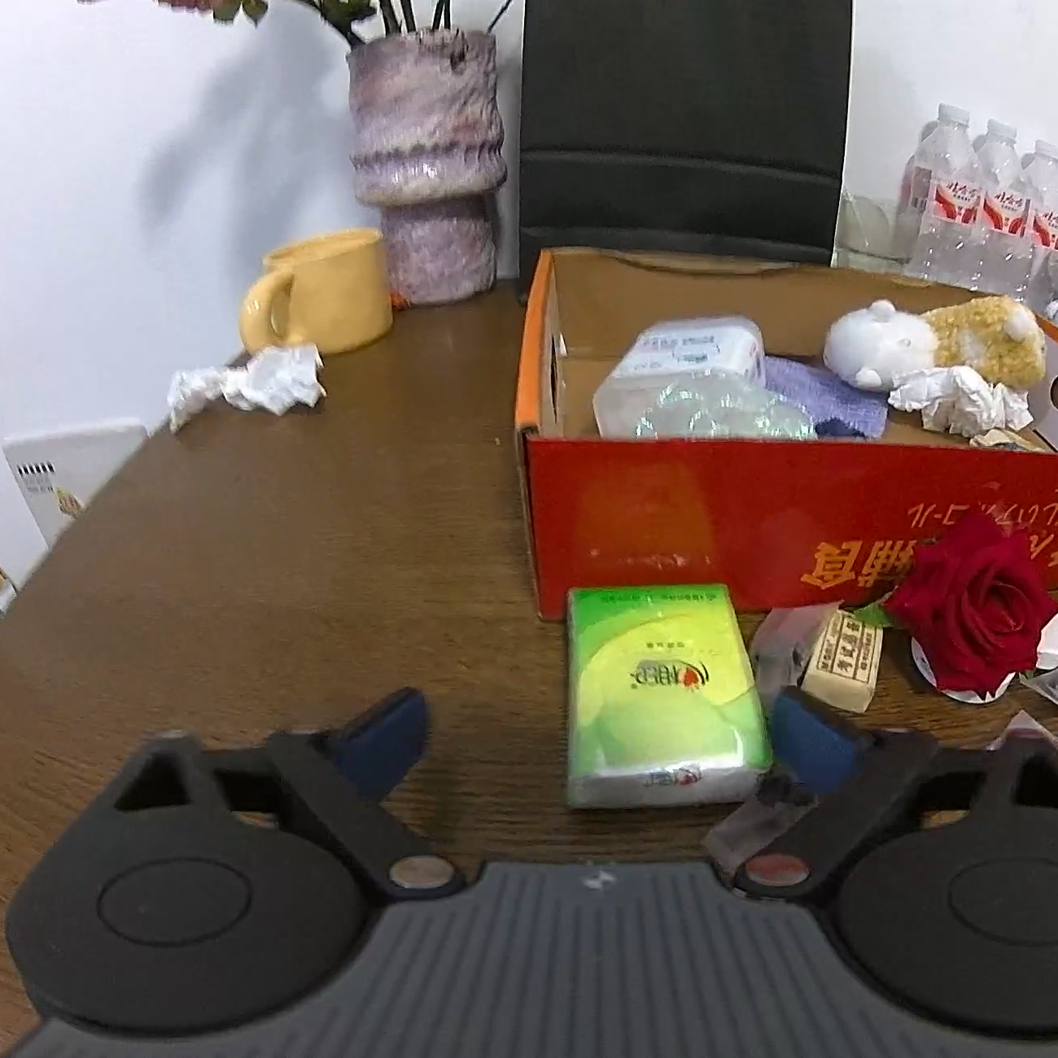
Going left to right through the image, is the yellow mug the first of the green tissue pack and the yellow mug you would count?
yes
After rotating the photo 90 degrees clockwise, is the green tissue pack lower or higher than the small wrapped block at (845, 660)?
higher
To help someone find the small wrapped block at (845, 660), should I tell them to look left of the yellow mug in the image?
no
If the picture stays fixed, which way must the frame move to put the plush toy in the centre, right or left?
right
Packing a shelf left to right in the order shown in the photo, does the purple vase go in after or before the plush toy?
before
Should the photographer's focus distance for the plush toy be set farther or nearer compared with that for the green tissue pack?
farther
